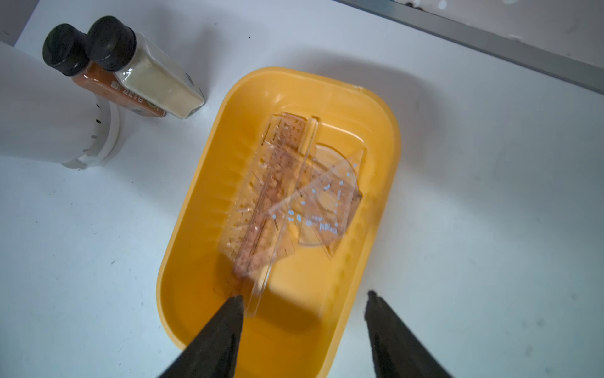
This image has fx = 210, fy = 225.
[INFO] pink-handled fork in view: No
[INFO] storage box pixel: column 392, row 137
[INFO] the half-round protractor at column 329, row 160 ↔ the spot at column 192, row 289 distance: 181 millimetres
